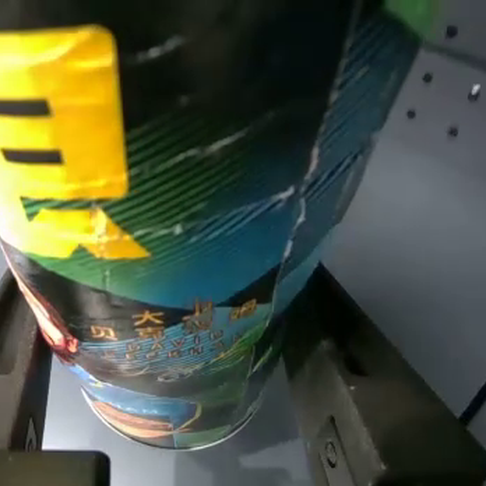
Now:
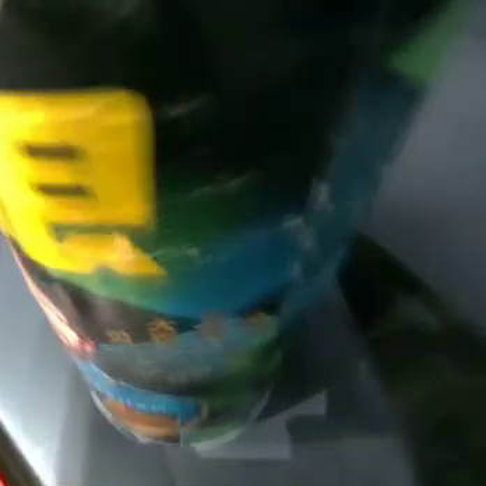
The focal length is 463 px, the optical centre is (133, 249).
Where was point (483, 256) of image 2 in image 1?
[418, 334]
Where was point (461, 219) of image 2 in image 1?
[402, 302]
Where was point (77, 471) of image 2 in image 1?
out of view
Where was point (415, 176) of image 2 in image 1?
[366, 263]
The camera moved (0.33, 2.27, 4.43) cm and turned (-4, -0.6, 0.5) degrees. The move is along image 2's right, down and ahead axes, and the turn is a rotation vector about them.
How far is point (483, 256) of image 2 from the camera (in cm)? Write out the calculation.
In image 1: (418, 334)
Lens distortion: small
Without the rotation = (418, 334) rotated by (4, 0.6, -0.5) degrees = (422, 299)
Disparity in x = 422 - 483 = -61 px
Pixels from centre = 422 - 133 = 289 px
Depth = (focal length * move right - pixels from centre * move ahead) / disparity = (463 * 0.33 - 289 * 4.43) / (-61) = (152.79 - 1280.27) / (-61) = -1127.48 / (-61) = 18.5 cm
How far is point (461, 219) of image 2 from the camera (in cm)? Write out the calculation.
In image 1: (402, 302)
Lens distortion: small
Without the rotation = (402, 302) rotated by (4, 0.6, -0.5) degrees = (407, 267)
Disparity in x = 407 - 461 = -54 px
Pixels from centre = 407 - 133 = 274 px
Depth = (focal length * move right - pixels from centre * move ahead) / disparity = (463 * 0.33 - 274 * 4.43) / (-54) = (152.79 - 1213.82) / (-54) = -1061.03 / (-54) = 19.6 cm
